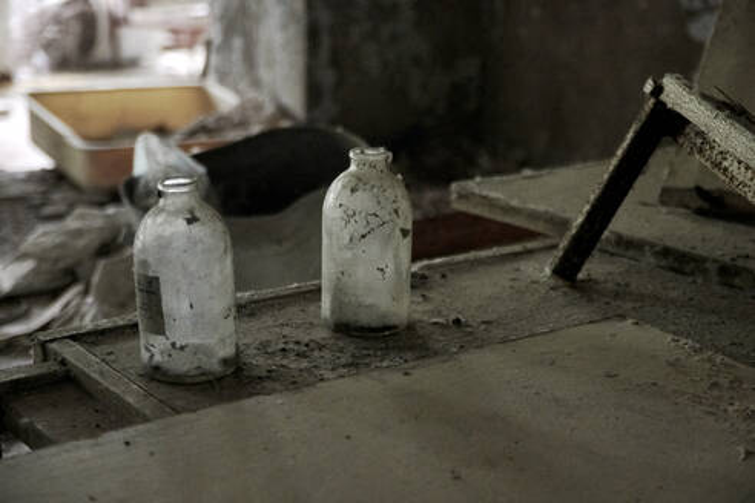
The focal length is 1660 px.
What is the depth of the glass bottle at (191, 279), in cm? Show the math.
Edges: (178, 177), (189, 382)
Real size: about 15.0 cm
Apparent size = sqrt((189 - 178)^2 + (382 - 177)^2) = 205 px
Distance from the camera = focal length * real size / apparent size = 1660 * 15.0 / 205 = 121.5 cm
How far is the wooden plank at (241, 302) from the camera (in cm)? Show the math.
Edges: (32, 351), (317, 280)
Real size: about 23.6 cm
Apparent size = sqrt((317 - 32)^2 + (351 - 280)^2) = 294 px
Distance from the camera = focal length * real size / apparent size = 1660 * 23.6 / 294 = 133.3 cm
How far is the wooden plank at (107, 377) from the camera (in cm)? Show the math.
Edges: (49, 342), (158, 418)
Real size: about 9.8 cm
Apparent size = sqrt((158 - 49)^2 + (418 - 342)^2) = 133 px
Distance from the camera = focal length * real size / apparent size = 1660 * 9.8 / 133 = 122.3 cm
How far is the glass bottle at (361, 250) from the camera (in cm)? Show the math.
Edges: (366, 148), (366, 329)
Real size: about 14.2 cm
Apparent size = 329 - 148 = 181 px
Distance from the camera = focal length * real size / apparent size = 1660 * 14.2 / 181 = 130.2 cm
